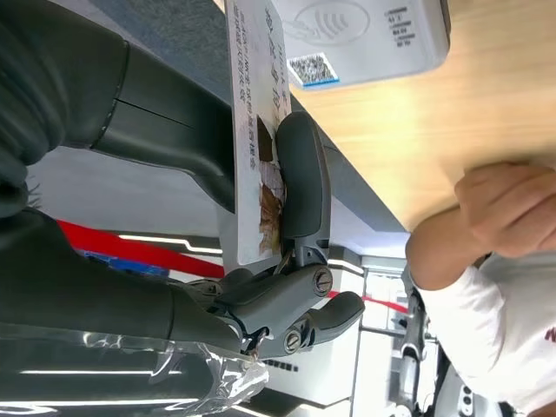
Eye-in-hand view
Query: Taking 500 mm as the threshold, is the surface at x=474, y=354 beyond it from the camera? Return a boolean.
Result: true
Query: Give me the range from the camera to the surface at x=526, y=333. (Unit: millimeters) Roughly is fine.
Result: 705
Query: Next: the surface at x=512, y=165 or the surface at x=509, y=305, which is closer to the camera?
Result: surface at x=512, y=165
